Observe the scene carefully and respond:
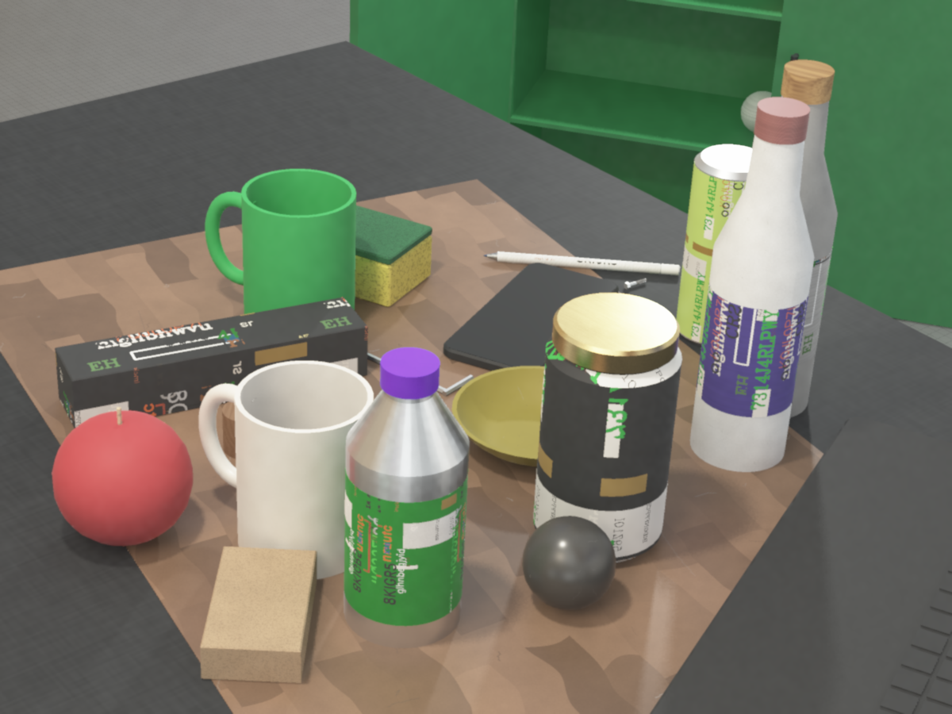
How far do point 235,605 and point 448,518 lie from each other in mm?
124

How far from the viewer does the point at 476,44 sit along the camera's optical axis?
108.64 inches

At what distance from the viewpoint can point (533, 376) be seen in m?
1.196

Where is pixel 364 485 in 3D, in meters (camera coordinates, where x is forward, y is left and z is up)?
(0.936, 0.057, -0.066)

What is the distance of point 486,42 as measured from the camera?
2.784m

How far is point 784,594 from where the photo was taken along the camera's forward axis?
1.016 m

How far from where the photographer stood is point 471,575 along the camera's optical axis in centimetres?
103.7

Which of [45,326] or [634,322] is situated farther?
[45,326]

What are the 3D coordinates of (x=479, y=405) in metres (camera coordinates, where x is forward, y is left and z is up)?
(1.174, -0.002, -0.031)

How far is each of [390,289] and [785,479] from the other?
12.72 inches

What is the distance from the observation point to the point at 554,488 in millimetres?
1036

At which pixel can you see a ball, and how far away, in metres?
(569, 562), 0.983 metres

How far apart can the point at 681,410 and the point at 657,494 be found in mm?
172

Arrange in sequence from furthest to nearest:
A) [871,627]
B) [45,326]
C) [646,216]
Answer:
[646,216] → [45,326] → [871,627]

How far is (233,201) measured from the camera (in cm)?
125.1

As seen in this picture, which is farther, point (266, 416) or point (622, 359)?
point (266, 416)

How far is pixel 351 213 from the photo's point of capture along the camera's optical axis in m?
1.223

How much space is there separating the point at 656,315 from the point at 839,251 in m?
1.894

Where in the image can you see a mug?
[287,462]
